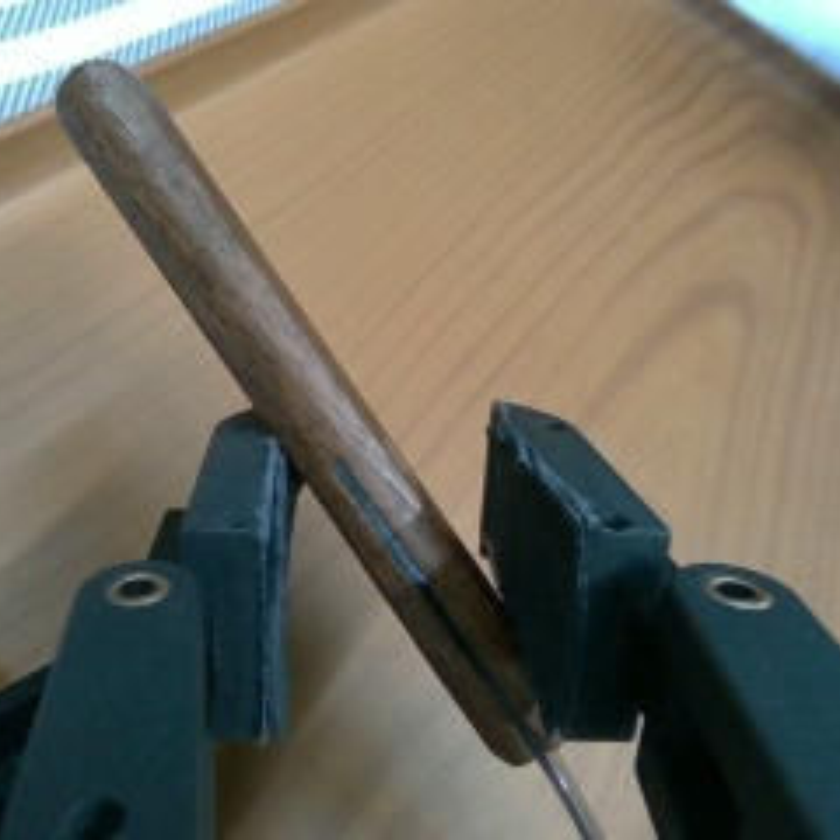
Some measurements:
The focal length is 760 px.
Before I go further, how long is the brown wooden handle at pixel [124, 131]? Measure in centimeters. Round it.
Approximately 9 cm.
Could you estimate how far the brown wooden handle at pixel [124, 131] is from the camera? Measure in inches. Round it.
Roughly 3 in.
